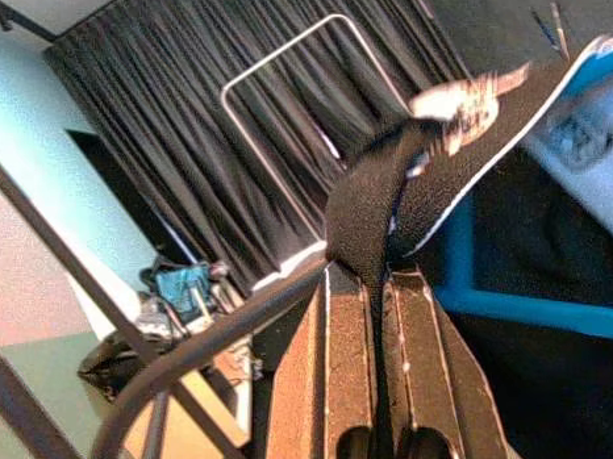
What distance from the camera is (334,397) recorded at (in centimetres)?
7.2

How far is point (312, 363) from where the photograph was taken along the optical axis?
0.249 feet

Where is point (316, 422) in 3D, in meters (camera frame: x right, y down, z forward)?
(0.001, 0.024, 0.069)

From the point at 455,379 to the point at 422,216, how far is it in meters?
0.041

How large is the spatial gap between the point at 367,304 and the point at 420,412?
20 millimetres

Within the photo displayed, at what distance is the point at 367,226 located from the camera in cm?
10.1

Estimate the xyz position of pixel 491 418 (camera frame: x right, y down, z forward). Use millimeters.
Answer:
(24, 25, 71)

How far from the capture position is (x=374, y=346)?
82 mm

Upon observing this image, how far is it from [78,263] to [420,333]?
0.843 metres

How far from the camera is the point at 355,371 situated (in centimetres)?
7.5

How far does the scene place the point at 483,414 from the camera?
0.234ft

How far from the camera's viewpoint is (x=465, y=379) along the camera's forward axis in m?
0.075

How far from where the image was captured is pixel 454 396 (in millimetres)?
73

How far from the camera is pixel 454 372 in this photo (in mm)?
76

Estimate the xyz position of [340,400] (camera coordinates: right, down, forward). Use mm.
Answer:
(4, 22, 71)
